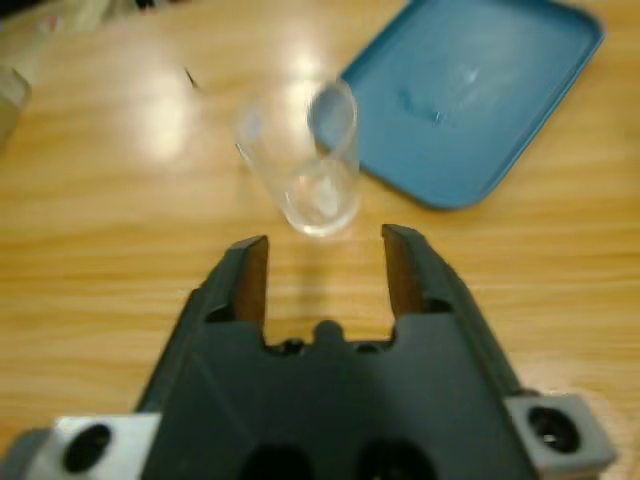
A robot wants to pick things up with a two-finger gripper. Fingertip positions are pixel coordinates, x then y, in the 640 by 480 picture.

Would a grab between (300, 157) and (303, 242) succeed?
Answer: Yes

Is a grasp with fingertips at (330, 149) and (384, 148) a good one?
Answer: Yes

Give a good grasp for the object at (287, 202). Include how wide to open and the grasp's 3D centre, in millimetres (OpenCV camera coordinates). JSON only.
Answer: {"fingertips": [[311, 231], [313, 154]], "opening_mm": 67, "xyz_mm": [-11, -52, 229]}

